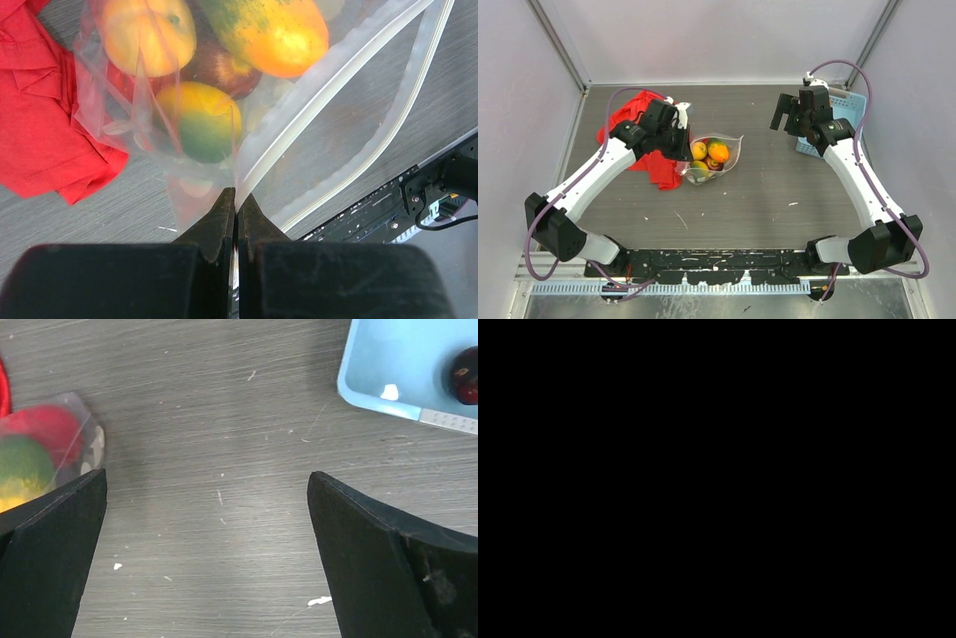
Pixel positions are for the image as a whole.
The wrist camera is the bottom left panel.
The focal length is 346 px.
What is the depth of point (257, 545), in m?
0.37
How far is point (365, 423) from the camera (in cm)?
34.5
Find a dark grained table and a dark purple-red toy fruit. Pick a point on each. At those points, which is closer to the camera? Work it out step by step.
Dark grained table: at (215, 353), depth: about 38.0 cm
Dark purple-red toy fruit: at (473, 374), depth: about 28.6 cm
Compare the depths: 28.6 < 38.0
Closer to the camera: dark purple-red toy fruit
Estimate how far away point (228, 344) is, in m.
0.38
